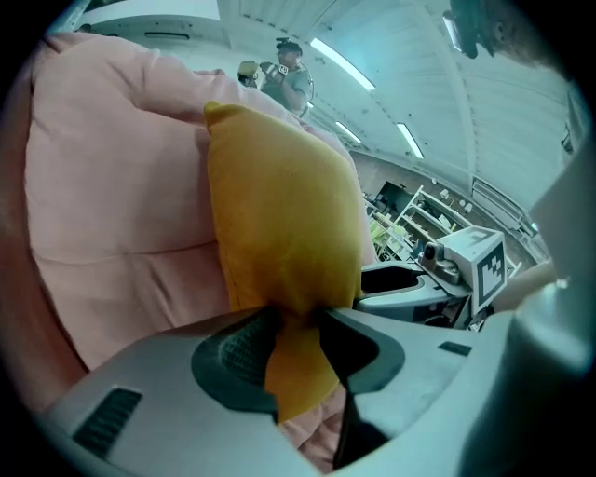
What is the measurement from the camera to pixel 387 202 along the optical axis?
12.273 ft

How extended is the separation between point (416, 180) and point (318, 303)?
4991 mm

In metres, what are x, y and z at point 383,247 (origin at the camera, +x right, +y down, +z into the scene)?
(1.815, 0.187, 2.626)

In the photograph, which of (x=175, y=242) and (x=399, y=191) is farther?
(x=399, y=191)

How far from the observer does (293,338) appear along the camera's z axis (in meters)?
0.096

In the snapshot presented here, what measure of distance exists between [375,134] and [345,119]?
1.113 meters

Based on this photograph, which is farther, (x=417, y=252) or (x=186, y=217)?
(x=417, y=252)

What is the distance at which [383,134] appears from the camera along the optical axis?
3193 mm

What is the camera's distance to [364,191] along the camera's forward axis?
15.090 feet

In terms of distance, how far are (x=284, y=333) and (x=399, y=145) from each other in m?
5.172

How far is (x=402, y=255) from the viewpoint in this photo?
9.703 ft

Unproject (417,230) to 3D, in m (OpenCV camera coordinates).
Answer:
(3.092, -0.196, 2.896)

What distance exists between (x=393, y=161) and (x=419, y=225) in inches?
98.27

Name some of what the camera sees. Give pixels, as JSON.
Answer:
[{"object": "person", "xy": [288, 70]}, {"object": "yellow fabric", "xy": [295, 360]}]

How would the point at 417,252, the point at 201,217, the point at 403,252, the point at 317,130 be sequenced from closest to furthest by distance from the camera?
the point at 201,217
the point at 317,130
the point at 417,252
the point at 403,252

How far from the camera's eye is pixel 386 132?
3.002m

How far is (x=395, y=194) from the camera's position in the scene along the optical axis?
3.558 metres

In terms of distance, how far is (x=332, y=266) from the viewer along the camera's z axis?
100 mm
